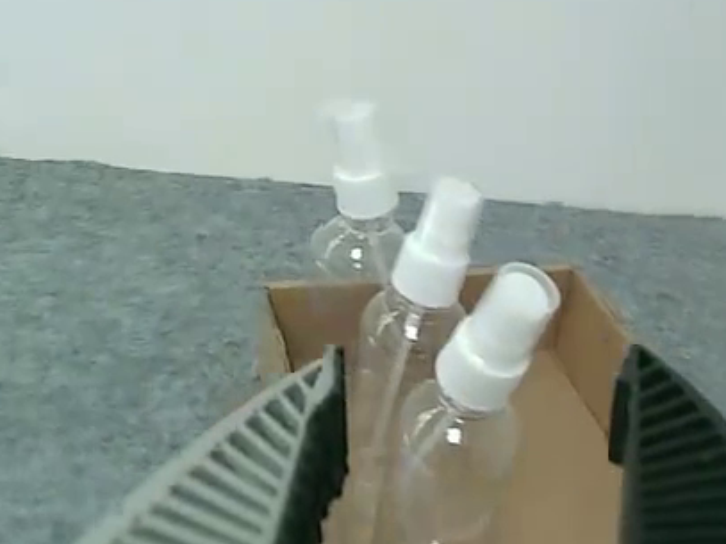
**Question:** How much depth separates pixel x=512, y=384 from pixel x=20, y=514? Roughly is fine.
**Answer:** 81 mm.

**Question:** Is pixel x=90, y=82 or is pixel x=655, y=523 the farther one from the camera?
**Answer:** Pixel x=90, y=82.

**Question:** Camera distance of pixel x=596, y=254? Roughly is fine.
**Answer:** 499 mm.

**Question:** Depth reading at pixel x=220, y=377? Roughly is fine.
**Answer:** 372 mm.

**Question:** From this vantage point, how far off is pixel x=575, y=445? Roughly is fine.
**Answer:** 363 mm.

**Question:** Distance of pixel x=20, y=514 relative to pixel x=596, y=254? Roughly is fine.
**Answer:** 346 mm.

